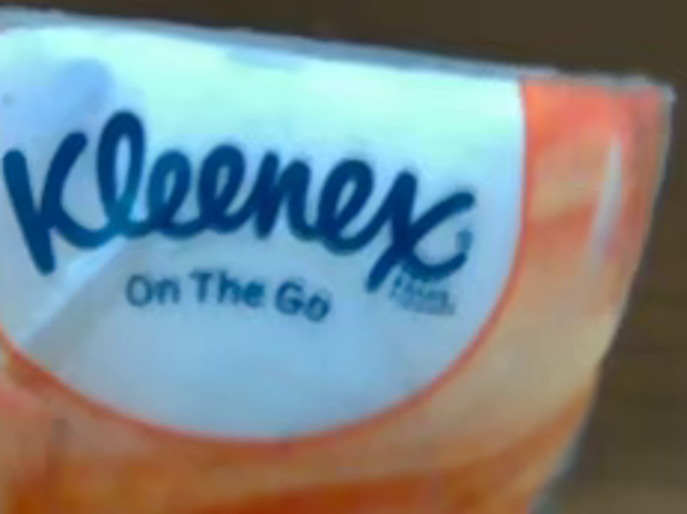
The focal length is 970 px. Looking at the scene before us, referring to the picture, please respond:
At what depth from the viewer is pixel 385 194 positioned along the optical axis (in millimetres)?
64

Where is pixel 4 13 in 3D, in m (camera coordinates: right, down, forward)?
(-0.031, -0.022, 0.084)

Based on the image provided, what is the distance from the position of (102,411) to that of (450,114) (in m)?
0.030

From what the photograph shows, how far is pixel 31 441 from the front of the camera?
0.064 metres

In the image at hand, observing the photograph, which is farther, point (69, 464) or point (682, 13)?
point (682, 13)

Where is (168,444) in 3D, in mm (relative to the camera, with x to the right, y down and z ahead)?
(-12, 13, 64)

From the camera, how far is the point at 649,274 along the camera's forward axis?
0.340 ft

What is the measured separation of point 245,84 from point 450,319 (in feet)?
0.068

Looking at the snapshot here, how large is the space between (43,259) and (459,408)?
0.098 feet

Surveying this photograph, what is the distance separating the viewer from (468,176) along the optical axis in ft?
0.213

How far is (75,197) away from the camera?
0.062 m

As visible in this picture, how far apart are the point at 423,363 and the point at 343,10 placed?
3.9cm

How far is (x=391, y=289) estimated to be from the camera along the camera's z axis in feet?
0.213

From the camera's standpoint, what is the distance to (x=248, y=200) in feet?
0.206

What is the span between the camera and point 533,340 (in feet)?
0.224

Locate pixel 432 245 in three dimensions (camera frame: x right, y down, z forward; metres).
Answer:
(0.006, -0.001, 0.065)

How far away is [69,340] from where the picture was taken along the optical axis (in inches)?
2.48

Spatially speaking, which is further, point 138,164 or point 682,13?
point 682,13

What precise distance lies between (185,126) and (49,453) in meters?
0.024
